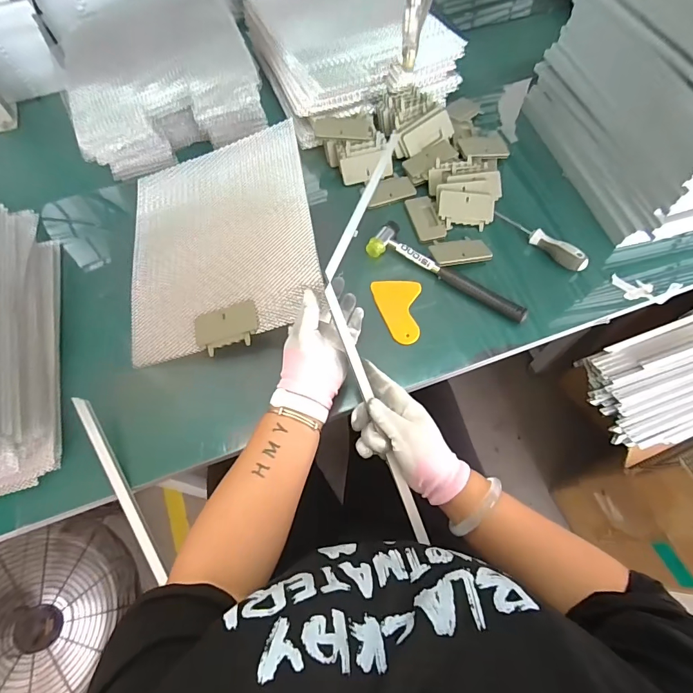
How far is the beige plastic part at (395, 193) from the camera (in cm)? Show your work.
Edges: (368, 204), (416, 191)
True size across the line of sight ~ 8.1 cm
Size in pixels = sqrt((416 - 368)**2 + (204 - 191)**2) = 50 px
Focal length ~ 400 px
Distance from the camera = focal length * true size / size in pixels = 400 * 8.1 / 50 = 64.8 cm
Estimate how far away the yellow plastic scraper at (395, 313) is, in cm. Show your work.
Edges: (402, 280), (402, 345)
True size across the line of sight ~ 9.2 cm
Size in pixels = 345 - 280 = 65 px
Distance from the camera = focal length * true size / size in pixels = 400 * 9.2 / 65 = 56.6 cm
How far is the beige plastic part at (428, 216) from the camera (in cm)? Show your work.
Edges: (417, 197), (435, 241)
True size across the line of sight ~ 7.4 cm
Size in pixels = sqrt((435 - 417)**2 + (241 - 197)**2) = 48 px
Distance from the camera = focal length * true size / size in pixels = 400 * 7.4 / 48 = 61.7 cm
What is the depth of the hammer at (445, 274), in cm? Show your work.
Edges: (370, 239), (526, 310)
True size across the line of sight ~ 24.6 cm
Size in pixels = sqrt((526 - 370)**2 + (310 - 239)**2) = 171 px
Distance from the camera = focal length * true size / size in pixels = 400 * 24.6 / 171 = 57.5 cm
